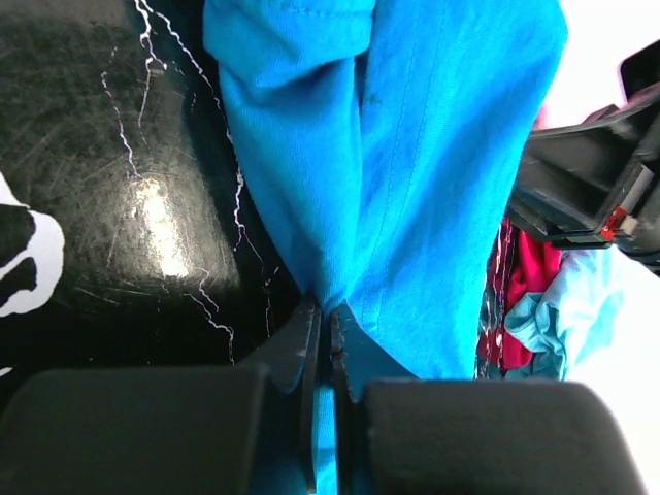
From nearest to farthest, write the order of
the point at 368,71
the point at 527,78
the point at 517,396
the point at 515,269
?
the point at 517,396 → the point at 368,71 → the point at 527,78 → the point at 515,269

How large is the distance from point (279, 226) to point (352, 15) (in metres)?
0.06

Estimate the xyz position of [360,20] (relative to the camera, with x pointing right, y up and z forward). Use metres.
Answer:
(0.008, 0.064, 0.111)

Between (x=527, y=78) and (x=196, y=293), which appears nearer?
(x=196, y=293)

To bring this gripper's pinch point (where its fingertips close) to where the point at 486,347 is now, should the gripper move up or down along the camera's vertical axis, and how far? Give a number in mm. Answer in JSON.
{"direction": "down", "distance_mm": 79}

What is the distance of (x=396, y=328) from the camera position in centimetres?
15.9

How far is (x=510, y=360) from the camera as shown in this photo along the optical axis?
0.48 m

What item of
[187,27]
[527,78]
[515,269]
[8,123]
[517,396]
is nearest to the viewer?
[517,396]

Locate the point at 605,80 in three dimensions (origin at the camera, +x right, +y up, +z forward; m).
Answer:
(0.350, 0.217, 0.507)

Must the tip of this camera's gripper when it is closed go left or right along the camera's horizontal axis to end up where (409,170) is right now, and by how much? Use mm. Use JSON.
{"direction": "right", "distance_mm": 30}

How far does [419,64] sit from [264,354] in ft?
0.34

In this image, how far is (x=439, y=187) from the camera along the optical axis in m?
0.15

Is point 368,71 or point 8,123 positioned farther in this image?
point 368,71

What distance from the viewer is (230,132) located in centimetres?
11.0

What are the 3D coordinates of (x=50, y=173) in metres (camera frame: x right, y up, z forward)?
(-0.055, 0.015, 0.077)

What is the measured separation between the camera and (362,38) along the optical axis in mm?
114

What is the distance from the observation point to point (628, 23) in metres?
0.47

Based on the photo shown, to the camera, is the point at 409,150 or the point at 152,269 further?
the point at 409,150

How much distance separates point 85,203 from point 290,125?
5.3cm

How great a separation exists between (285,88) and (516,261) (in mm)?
420

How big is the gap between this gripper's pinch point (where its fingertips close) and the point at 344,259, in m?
0.03

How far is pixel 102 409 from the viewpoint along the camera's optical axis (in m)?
0.03

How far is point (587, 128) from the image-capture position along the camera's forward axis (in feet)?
0.74

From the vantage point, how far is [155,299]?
0.10m

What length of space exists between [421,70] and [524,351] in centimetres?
42.2

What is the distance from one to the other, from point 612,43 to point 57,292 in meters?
0.63

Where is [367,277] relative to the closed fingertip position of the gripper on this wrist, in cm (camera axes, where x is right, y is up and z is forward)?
(1.5, 0.9, 0.0)
